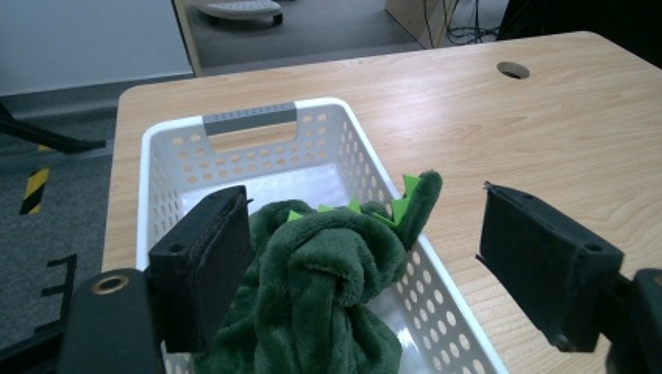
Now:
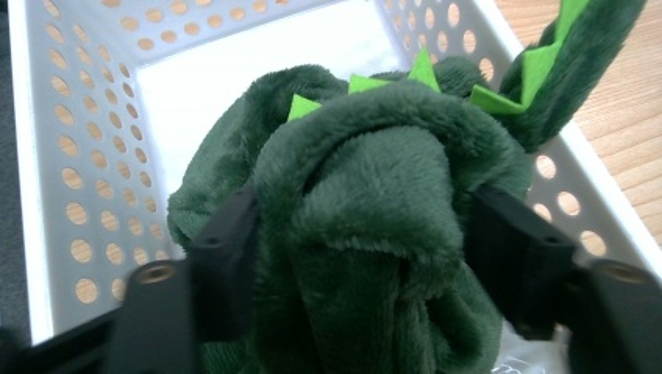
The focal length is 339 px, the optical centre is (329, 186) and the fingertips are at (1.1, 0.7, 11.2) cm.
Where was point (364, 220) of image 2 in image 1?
[321, 257]
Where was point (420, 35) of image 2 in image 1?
[360, 189]
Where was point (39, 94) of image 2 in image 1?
[149, 202]
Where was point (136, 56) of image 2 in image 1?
[184, 186]
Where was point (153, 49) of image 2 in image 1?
[195, 183]
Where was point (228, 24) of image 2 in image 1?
[245, 172]
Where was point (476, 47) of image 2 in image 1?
[384, 198]
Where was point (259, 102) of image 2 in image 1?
[266, 216]
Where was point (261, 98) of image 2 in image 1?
[267, 215]
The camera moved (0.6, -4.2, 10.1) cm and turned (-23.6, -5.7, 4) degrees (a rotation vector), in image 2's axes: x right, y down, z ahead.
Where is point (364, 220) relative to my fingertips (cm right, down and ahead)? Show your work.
Same point in image 1: (321, 257)
Lens distortion: small
With the camera's turn undone = (321, 257) rotated by (23.6, 5.7, -4) degrees = (355, 115)
Disparity in y = 115 − 220 = -105 px
Pixels from centre = 115 − 186 = -71 px
Depth = (focal length × move down − pixels from centre × move ahead) ÷ disparity = (339 × (-4.2) − (-71) × 10.1) ÷ (-105) = (-1423.8 − (-717.1)) ÷ (-105) = -706.7 ÷ (-105) = 6.7 cm
Right of the camera = (x − centre x) × depth ÷ focal length = (364 − 329) × 6.7 ÷ 339 = 0.7 cm
Down from the camera = (y − centre y) × depth ÷ focal length = (220 − 186) × 6.7 ÷ 339 = 0.7 cm
Offset = (right, down, depth) − fingertips = (0.7, 0.7, 6.7) − (1.1, 0.7, 11.2) = (-0.4, 0.0, -4.5) cm
Is that point where the fingertips would close? maybe
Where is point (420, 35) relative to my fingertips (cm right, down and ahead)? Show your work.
Same point in image 1: (360, 189)
Lens distortion: small
With the camera's turn undone = (360, 189) rotated by (23.6, 5.7, -4) degrees = (394, 37)
Disparity in x = 394 − 420 = -26 px
Pixels from centre = 394 − 329 = 65 px
Depth = (focal length × move right − pixels from centre × move ahead) ÷ disparity = (339 × 0.6 − 65 × 10.1) ÷ (-26) = (203.4 − 656.5) ÷ (-26) = -453.1 ÷ (-26) = 17.4 cm
Right of the camera = (x − centre x) × depth ÷ focal length = (420 − 329) × 17.4 ÷ 339 = 4.7 cm
Down from the camera = (y − centre y) × depth ÷ focal length = (35 − 186) × 17.4 ÷ 339 = -7.8 cm
Offset = (right, down, depth) − fingertips = (4.7, -7.8, 17.4) − (1.1, 0.7, 11.2) = (3.6, -8.5, 6.2) cm
Is that point where the fingertips would close? no
